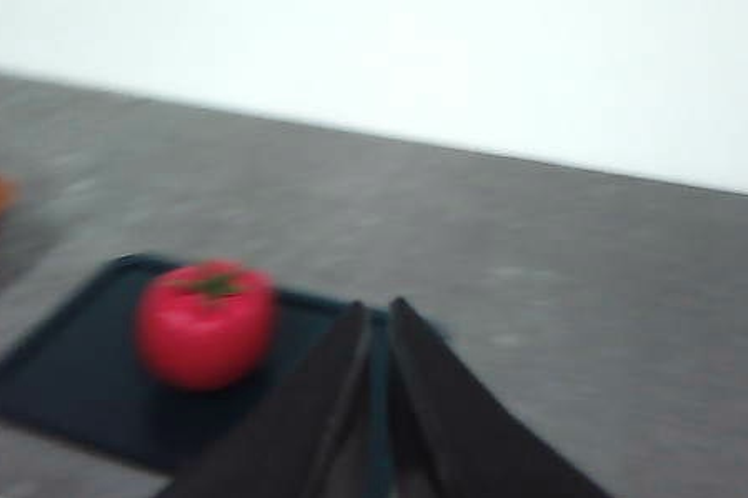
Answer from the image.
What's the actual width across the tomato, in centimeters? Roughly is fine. About 8 cm, judging by the image.
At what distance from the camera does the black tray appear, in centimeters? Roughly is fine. Estimated at 47 cm.
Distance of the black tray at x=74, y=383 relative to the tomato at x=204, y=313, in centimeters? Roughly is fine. That's roughly 11 cm.
